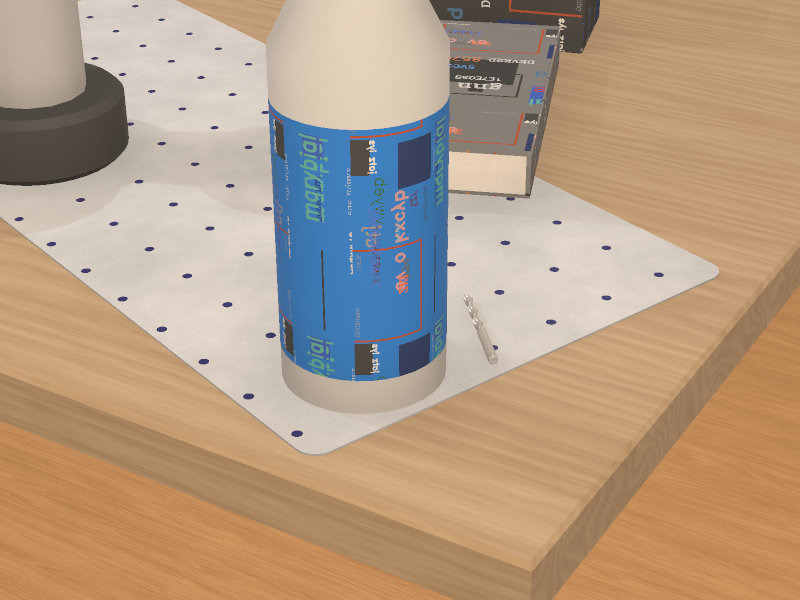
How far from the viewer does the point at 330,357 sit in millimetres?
593

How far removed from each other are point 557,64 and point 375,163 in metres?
0.377

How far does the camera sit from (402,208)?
0.563 m

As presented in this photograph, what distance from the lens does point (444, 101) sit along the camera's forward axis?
0.562 m

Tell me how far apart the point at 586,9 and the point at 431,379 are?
38.9 cm

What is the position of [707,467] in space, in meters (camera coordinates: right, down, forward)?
(0.391, 0.213, 1.994)

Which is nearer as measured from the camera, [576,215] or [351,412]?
[351,412]

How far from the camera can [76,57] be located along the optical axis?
782 mm

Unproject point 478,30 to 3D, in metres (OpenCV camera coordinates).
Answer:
(0.045, -0.155, 0.901)

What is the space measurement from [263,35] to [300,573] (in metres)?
0.979

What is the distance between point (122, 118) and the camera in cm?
79.9

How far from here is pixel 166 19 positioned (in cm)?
98.8

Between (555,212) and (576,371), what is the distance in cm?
14.0

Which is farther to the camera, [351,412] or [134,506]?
[134,506]

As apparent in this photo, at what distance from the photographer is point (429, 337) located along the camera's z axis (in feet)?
1.970

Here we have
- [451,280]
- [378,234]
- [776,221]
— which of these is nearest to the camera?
[378,234]

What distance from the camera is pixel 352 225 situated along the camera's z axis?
56.2 centimetres

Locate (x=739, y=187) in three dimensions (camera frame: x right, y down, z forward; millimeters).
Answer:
(168, -56, 776)

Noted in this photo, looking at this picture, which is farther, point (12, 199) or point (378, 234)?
point (12, 199)

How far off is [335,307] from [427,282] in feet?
0.118

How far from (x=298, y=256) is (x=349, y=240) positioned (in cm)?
2.4

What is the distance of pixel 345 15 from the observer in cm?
53.3

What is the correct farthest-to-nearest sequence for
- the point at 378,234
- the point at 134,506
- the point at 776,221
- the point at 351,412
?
the point at 134,506 > the point at 776,221 > the point at 351,412 > the point at 378,234
